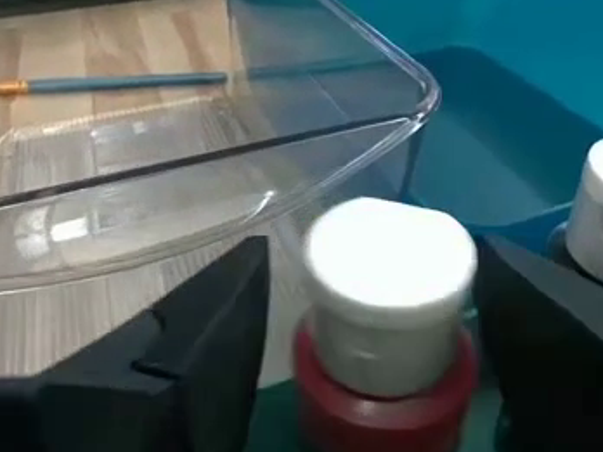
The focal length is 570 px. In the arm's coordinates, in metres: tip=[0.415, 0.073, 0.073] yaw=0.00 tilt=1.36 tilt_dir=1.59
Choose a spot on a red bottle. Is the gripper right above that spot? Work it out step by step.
Red bottle: pixel (383, 329)
Going straight down, the gripper lands at: (383, 264)
Gap right in the picture ≈ -0.002 m
Gap up in the picture ≈ -0.026 m
Picture right, in the arm's axes = (cos(yaw), sin(yaw)) = (cos(0.00), sin(0.00)) = (1.000, 0.000)
Picture up, in the arm's axes = (-sin(yaw), cos(yaw)) = (0.000, 1.000)
Move = gap right × picture right + gap up × picture up = -0.002 × (1.000, 0.000) + (-0.026) × (0.000, 1.000) = (-0.002, -0.026) m
New position = tip + move = (0.415, 0.073) + (-0.002, -0.026) = (0.413, 0.047) m
Length of the move = √((-0.002)² + (-0.026)²) = 0.026 m
Lined up (within 0.02 m)? 0.026 ≥ 0.02, so no
